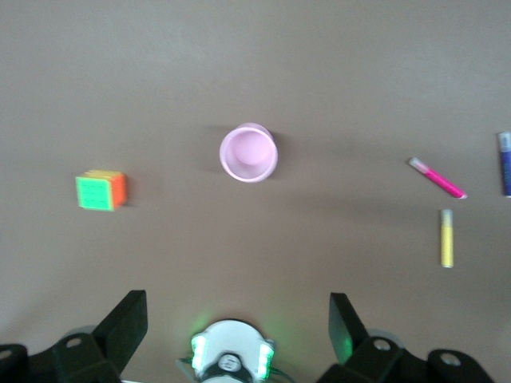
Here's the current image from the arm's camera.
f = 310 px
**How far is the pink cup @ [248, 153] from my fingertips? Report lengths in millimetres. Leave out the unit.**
449

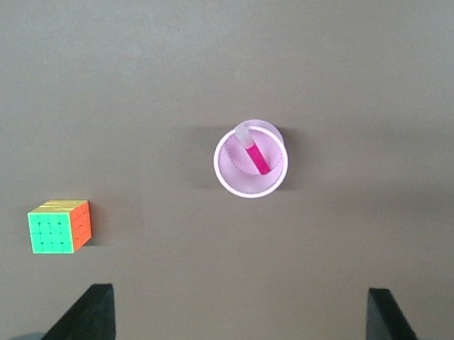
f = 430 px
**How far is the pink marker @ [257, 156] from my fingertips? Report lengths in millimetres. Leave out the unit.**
413

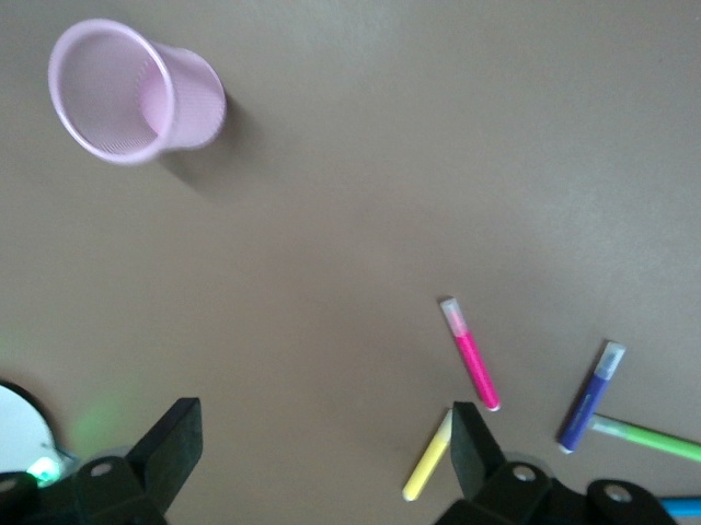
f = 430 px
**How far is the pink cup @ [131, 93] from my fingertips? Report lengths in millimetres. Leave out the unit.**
343

